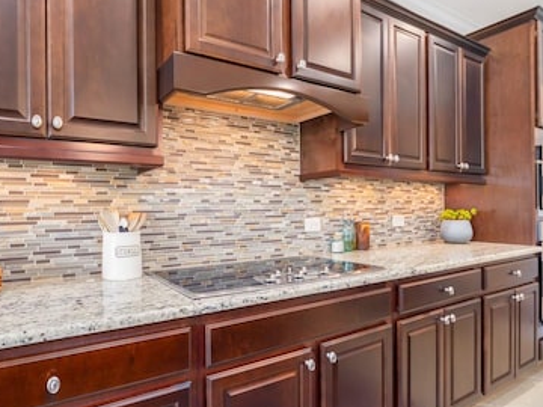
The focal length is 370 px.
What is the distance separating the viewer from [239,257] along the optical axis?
1931mm

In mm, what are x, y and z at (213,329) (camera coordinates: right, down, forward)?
(-193, 399, 1160)

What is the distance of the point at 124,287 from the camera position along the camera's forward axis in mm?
1292

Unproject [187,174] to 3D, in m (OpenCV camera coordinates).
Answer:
(-0.42, -0.15, 1.76)

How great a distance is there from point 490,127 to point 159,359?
9.76ft

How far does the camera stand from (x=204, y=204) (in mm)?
1813

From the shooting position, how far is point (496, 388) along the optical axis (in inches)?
93.7

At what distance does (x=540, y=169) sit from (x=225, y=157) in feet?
7.59

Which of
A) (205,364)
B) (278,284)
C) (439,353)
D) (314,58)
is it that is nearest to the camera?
(205,364)

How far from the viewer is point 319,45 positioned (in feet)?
5.52

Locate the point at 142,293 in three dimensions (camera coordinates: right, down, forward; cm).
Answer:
(-45, 30, 121)

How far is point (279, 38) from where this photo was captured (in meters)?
1.54

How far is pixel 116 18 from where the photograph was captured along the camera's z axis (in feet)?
4.19

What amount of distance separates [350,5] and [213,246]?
1359 mm

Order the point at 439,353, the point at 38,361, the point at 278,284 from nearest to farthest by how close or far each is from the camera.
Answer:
the point at 38,361, the point at 278,284, the point at 439,353

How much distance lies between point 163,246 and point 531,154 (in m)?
2.63

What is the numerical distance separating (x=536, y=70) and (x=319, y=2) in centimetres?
201

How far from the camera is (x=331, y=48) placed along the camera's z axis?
173 centimetres

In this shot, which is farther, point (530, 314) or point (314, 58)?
point (530, 314)

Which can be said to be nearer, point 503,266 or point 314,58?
point 314,58

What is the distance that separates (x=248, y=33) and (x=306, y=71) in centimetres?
32

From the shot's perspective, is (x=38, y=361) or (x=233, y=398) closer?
(x=38, y=361)

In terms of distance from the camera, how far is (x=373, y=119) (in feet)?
7.20
